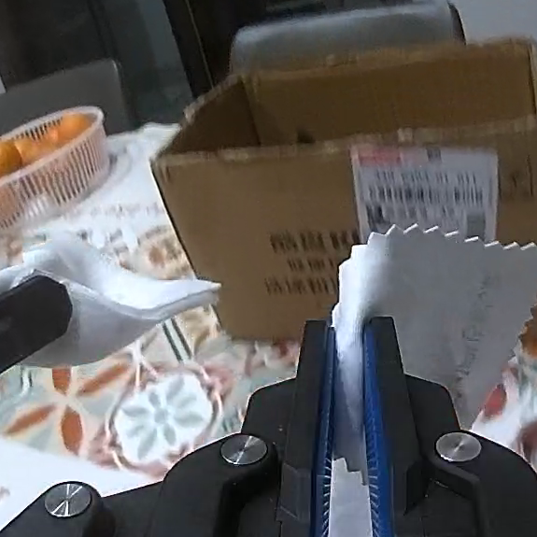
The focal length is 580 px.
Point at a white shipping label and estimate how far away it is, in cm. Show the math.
Pixel: (406, 187)
Opposite edges: (354, 193), (497, 193)
Apparent size = 497 - 354 = 143 px
True size ~ 7.3 cm
Distance from the camera = focal length * true size / apparent size = 580 * 7.3 / 143 = 29.6 cm
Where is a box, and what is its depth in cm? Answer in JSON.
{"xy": [255, 170], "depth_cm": 30.6}
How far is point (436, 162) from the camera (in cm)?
27.8
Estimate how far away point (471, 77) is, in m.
0.394
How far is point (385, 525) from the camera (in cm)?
6.5
